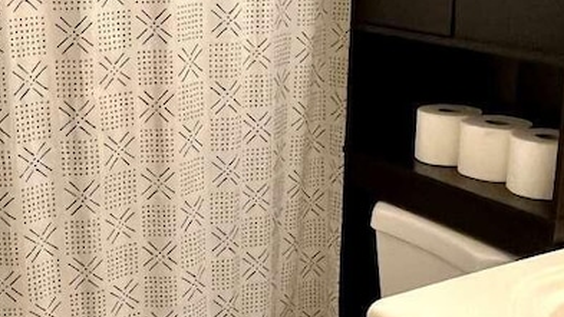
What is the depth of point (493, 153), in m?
1.693
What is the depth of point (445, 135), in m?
1.805
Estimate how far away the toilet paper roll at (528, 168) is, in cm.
158.3
